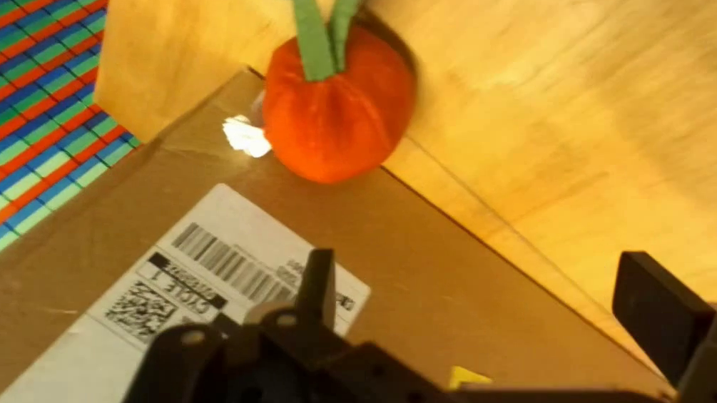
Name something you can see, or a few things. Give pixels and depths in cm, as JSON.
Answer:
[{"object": "red toy", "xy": [344, 122], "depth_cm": 24.5}]

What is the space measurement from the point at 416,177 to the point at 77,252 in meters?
0.191

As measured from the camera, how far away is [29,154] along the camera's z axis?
662mm

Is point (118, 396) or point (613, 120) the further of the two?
point (613, 120)

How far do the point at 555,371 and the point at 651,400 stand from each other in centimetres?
23.6

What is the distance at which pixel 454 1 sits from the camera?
0.798 feet

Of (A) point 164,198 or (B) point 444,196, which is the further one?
(B) point 444,196

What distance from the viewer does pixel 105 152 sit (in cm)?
70.5

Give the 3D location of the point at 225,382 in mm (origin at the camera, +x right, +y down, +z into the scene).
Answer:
(-27, 37, 109)

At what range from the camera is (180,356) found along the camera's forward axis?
102 millimetres

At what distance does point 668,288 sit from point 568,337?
0.214 m

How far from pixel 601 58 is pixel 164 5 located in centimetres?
26.7

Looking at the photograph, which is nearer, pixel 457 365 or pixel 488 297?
pixel 457 365

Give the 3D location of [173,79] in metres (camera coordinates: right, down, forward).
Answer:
(-0.135, -0.090, 0.388)

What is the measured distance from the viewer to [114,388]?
8.71 inches

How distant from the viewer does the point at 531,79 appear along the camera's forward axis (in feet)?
0.818

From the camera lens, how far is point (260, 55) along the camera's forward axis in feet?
1.086

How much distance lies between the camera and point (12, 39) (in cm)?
71.0
